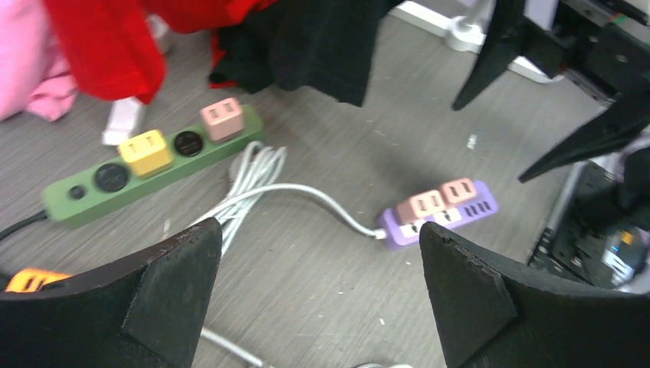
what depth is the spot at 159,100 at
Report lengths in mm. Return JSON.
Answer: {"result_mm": 443}
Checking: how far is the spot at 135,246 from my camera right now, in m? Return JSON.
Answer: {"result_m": 0.366}
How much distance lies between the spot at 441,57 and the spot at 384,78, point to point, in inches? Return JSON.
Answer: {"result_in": 5.1}
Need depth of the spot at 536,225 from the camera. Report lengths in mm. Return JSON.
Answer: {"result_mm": 471}
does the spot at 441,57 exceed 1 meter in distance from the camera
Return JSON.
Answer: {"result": false}
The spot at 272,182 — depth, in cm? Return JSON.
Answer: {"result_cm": 42.0}
